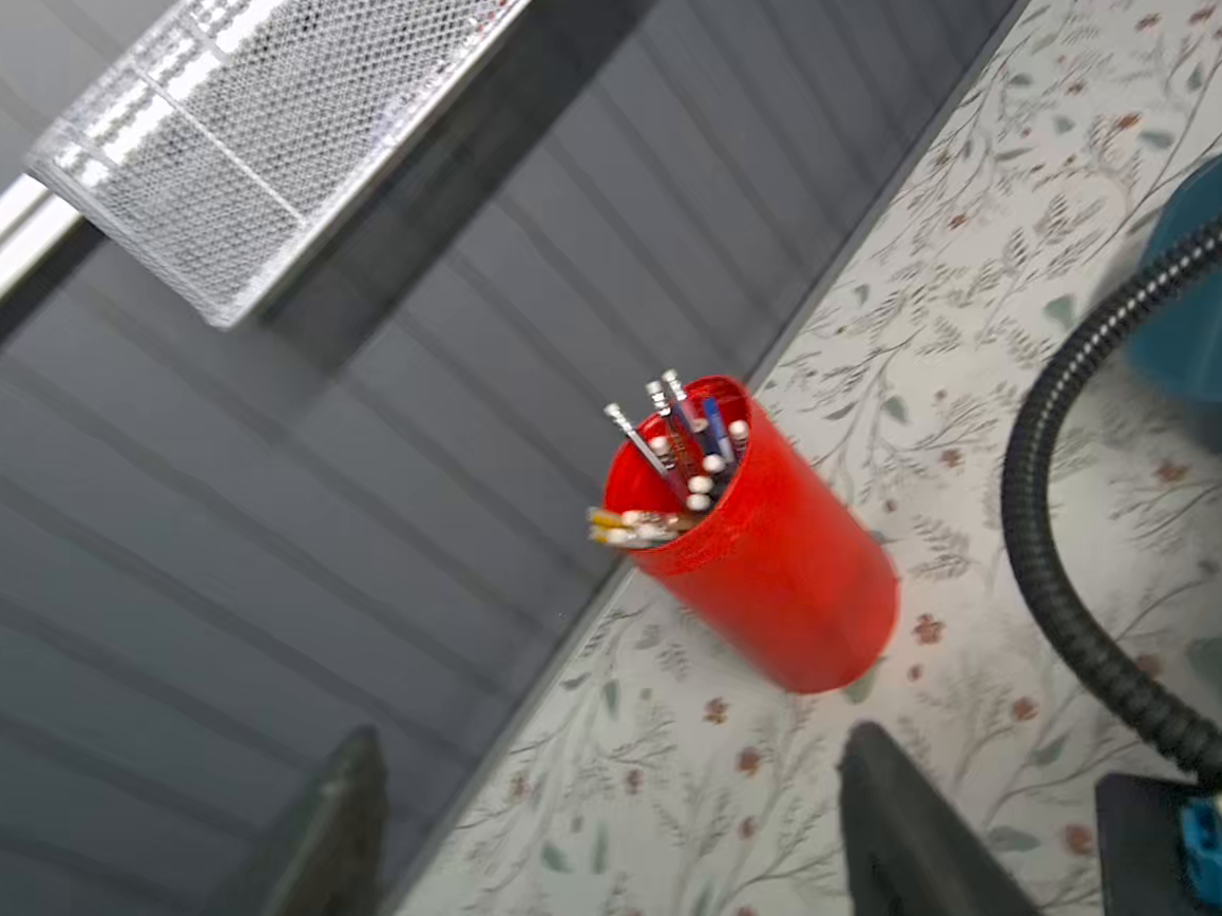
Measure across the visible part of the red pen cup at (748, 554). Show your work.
True size ≈ 9.4 cm
Edges: (691, 609), (823, 484)
Apparent size = √((823 - 691)² + (609 - 484)²) = 182 px
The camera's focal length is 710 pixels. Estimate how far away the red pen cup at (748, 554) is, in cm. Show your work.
Distance = focal length × true size / apparent size = 710 × 9.4 / 182 = 36.7 cm
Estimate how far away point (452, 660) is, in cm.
58.0
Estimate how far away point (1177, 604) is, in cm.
32.6
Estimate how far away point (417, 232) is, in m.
0.516
